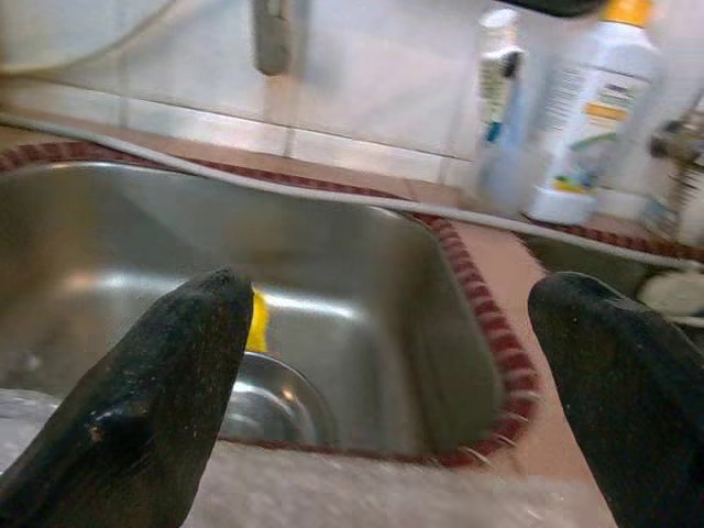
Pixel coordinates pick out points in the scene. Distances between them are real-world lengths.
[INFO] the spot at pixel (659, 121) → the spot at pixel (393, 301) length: 38 cm.
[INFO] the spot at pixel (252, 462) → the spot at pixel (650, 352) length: 12 cm.
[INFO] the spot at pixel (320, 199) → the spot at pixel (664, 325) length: 40 cm.
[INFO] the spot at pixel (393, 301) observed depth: 47 cm.
